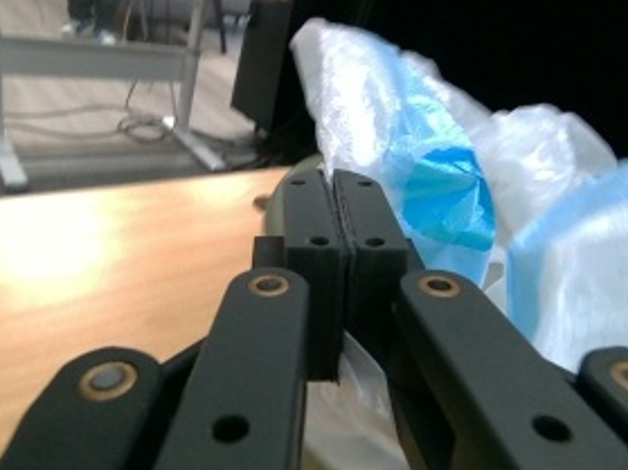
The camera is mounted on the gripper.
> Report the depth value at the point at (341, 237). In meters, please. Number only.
0.094
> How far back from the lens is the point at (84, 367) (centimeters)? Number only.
6.0
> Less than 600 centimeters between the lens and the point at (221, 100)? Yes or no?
Yes.
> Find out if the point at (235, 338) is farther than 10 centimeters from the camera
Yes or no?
No.
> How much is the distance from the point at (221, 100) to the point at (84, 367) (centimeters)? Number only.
284.8
